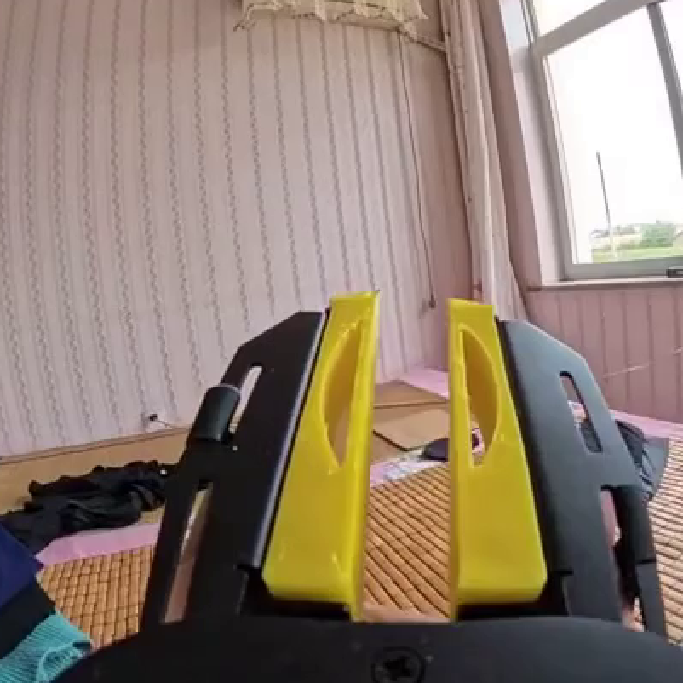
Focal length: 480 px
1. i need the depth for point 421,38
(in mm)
approximately 2224mm
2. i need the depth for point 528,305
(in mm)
approximately 2255mm
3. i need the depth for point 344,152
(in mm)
approximately 2170mm
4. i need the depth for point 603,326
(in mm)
approximately 1858mm
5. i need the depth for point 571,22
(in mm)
approximately 1860mm
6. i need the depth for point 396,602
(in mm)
approximately 720mm
